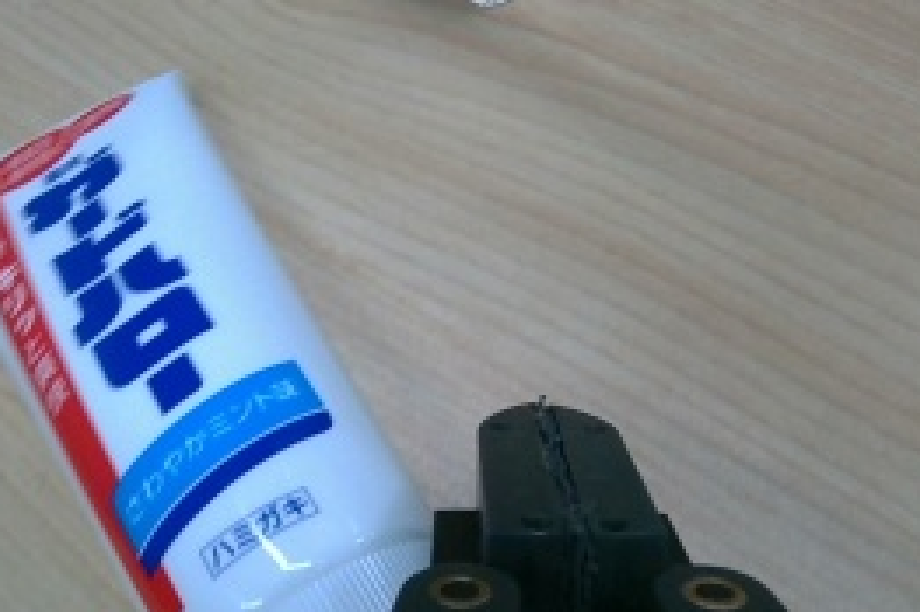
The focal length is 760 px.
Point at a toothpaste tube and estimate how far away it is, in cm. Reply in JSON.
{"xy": [253, 505], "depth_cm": 11.9}
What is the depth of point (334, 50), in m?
0.17
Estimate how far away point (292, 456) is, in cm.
12.2
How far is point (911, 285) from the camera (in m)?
0.14
